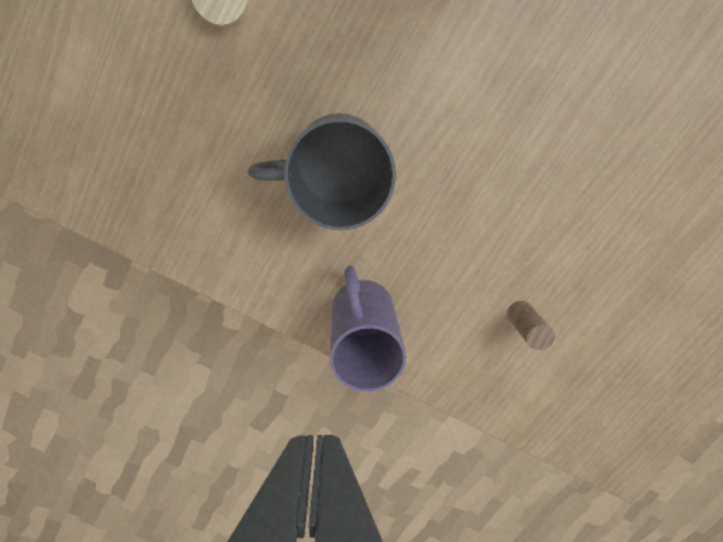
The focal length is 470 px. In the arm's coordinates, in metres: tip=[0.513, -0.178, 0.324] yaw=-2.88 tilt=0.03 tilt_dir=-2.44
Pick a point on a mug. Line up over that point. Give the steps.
Mug: pixel (335, 172)
Where the gripper would land: (332, 182)
Offset right in the image ≈ 0.003 m
Offset up in the image ≈ 0.010 m
Image right, in the arm's axes = (cos(yaw), sin(yaw)) = (cos(-2.88), sin(-2.88)) = (-0.966, -0.259)
Image up, in the arm's axes = (-sin(yaw), cos(yaw)) = (0.259, -0.966)
Move = offset right · image right + offset up · image up = 0.003 · (-0.966, -0.259) + 0.010 · (0.259, -0.966) = (0.000, -0.010) m
New position = tip + move = (0.513, -0.178) + (0.000, -0.010) = (0.513, -0.188) m
Length of the move = √(0.000² + (-0.010)²) = 0.010 m
Already lined up (within 0.02 m)? 0.010 < 0.02, so yes
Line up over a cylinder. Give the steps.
Cylinder: pixel (530, 325)
Where the gripper would land: (332, 182)
Offset right in the image ≈ 0.202 m
Offset up in the image ≈ -0.142 m
Image right, in the arm's axes = (cos(yaw), sin(yaw)) = (cos(-2.88), sin(-2.88)) = (-0.966, -0.259)
Image up, in the arm's axes = (-sin(yaw), cos(yaw)) = (0.259, -0.966)
Move = offset right · image right + offset up · image up = 0.202 · (-0.966, -0.259) + (-0.142) · (0.259, -0.966) = (-0.232, 0.085) m
New position = tip + move = (0.513, -0.178) + (-0.232, 0.085) = (0.281, -0.093) m
Length of the move = √((-0.232)² + 0.085²) = 0.247 m
Already lined up (within 0.02 m)? 0.247 ≥ 0.02, so no
